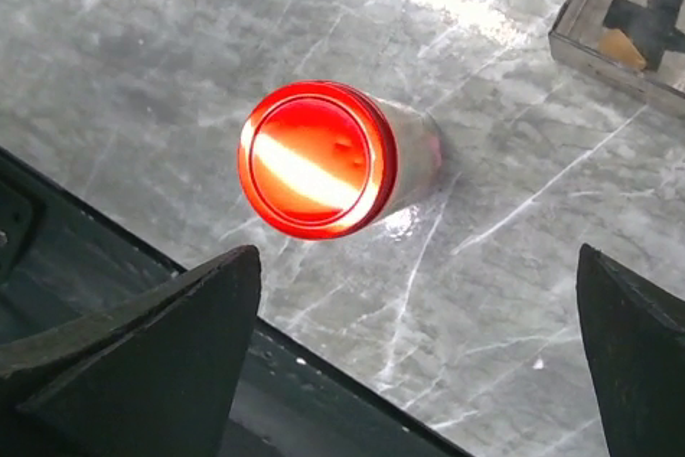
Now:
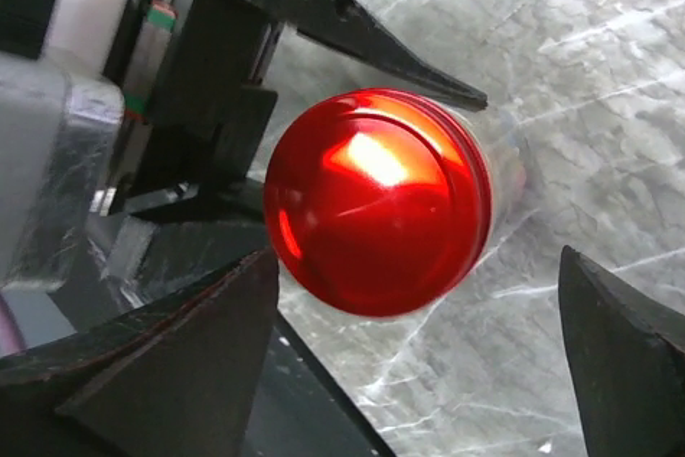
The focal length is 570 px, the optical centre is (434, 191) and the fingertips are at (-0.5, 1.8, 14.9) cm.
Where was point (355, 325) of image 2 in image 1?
[354, 323]
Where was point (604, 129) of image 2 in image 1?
[485, 94]
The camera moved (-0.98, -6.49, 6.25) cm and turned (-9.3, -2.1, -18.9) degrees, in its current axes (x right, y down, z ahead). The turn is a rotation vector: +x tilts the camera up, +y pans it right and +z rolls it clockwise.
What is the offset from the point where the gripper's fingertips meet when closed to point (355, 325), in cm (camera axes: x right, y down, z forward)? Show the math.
Match in image 1: (354, 323)
Lens distortion: small
Corrected for the turn = (354, 323) rotated by (9.3, 2.1, 18.9) degrees = (354, 201)
Disparity in y = 201 - 325 = -124 px
Pixels from centre = 201 - 191 = 10 px
Depth = (focal length × move down - pixels from centre × move ahead) / disparity = (570 × (-6.49) - 10 × 6.25) / (-124) = (-3699.3 - 62.5) / (-124) = -3761.8 / (-124) = 30.3 cm
Right of the camera = (x - centre x) × depth / focal length = (355 - 434) × 30.3 / 570 = -4.2 cm
Down from the camera = (y - centre y) × depth / focal length = (325 - 191) × 30.3 / 570 = 7.1 cm
Offset = (right, down, depth) - fingertips = (-4.2, 7.1, 30.3) - (-0.5, 1.8, 14.9) = (-3.7, 5.3, 15.4) cm
Is that point where the fingertips would close? no
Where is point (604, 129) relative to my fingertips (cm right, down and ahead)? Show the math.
Match in image 1: (485, 94)
Lens distortion: small
Corrected for the turn = (485, 94) rotated by (9.3, 2.1, 18.9) degrees = (554, 23)
Disparity in y = 23 - 129 = -106 px
Pixels from centre = 23 - 191 = -168 px
Depth = (focal length × move down - pixels from centre × move ahead) / disparity = (570 × (-6.49) - (-168) × 6.25) / (-106) = (-3699.3 - (-1050)) / (-106) = -2649.3 / (-106) = 25.0 cm
Right of the camera = (x - centre x) × depth / focal length = (604 - 434) × 25.0 / 570 = 7.5 cm
Down from the camera = (y - centre y) × depth / focal length = (129 - 191) × 25.0 / 570 = -2.7 cm
Offset = (right, down, depth) - fingertips = (7.5, -2.7, 25.0) - (-0.5, 1.8, 14.9) = (8.0, -4.5, 10.1) cm
Is that point where the fingertips would close? no
